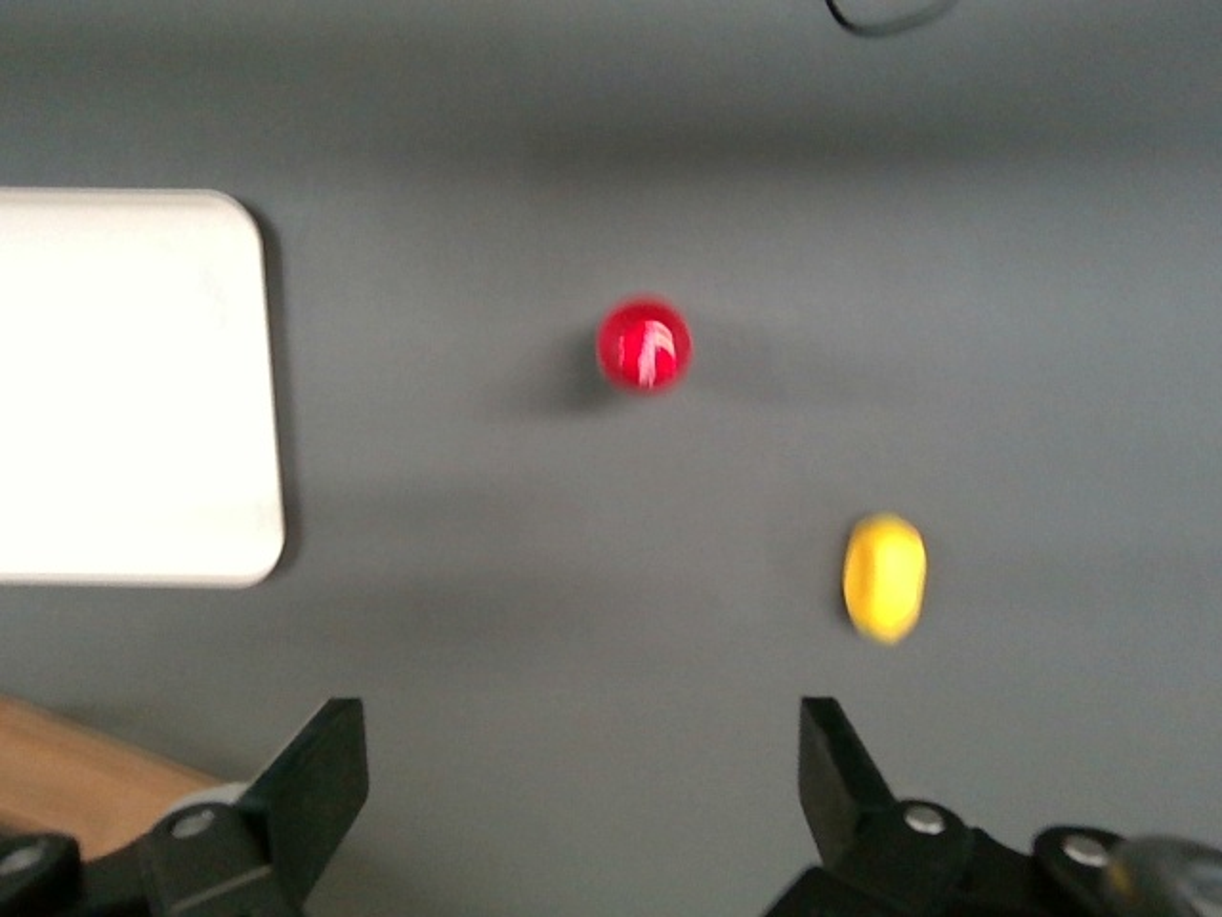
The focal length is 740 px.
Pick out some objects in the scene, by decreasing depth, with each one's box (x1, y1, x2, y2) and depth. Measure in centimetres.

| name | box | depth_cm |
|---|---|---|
| white rectangular tray | [0, 189, 284, 586] | 50.3 |
| yellow oval object | [844, 514, 926, 644] | 48.4 |
| red ball | [596, 298, 691, 394] | 33.2 |

